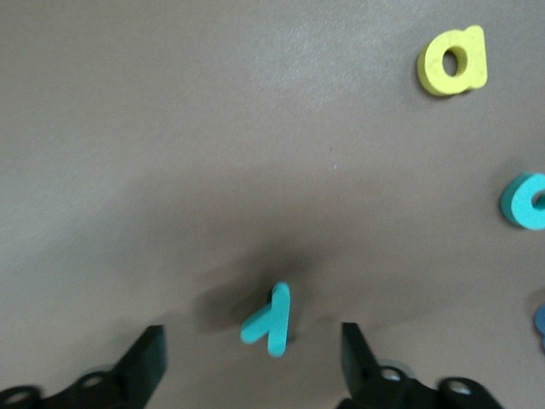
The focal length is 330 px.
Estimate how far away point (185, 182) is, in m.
0.151
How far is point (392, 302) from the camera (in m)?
0.163
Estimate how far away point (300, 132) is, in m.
0.146
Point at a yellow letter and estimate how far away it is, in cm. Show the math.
Location: (466, 44)
Opposite edges: (417, 69), (486, 55)
Size in pixels = √((486 - 417)² + (69 - 55)²) = 70 px
Physical size ≈ 2.7 cm
Depth = focal length · physical size / size in pixels = 330 · 2.7 / 70 = 12.7 cm
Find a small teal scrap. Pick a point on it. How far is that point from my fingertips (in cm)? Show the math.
Where the fingertips would meet: pixel (254, 333), depth ≈ 16.4 cm
Small teal scrap: pixel (271, 319), depth ≈ 15.7 cm
Ahead = object depth - fingertip depth = 15.7 - 16.4 = -0.7 cm
Right of the fingertips ≈ 0.8 cm
Down from the fingertips ≈ -0.9 cm
Total distance = √(ahead² + right² + down²) = √((-0.7)² + 0.8² + (-0.9)²) = 1.4 cm
